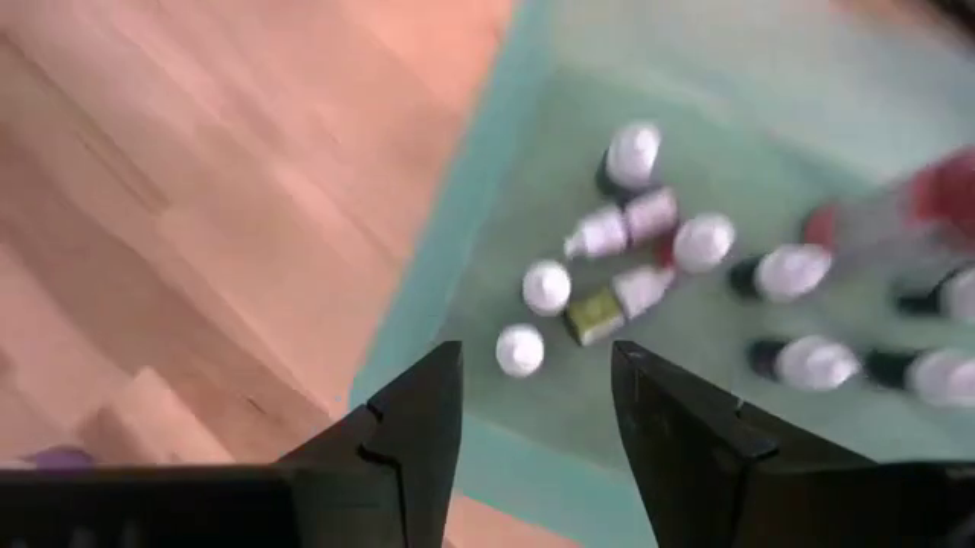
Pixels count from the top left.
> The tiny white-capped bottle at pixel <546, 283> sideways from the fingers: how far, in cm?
1.0 centimeters to the right.
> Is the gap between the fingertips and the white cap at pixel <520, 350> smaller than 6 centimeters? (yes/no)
No.
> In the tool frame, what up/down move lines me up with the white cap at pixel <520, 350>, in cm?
4.2 centimeters down.
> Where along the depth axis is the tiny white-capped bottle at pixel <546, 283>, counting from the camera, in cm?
Roughly 19.6 centimeters.
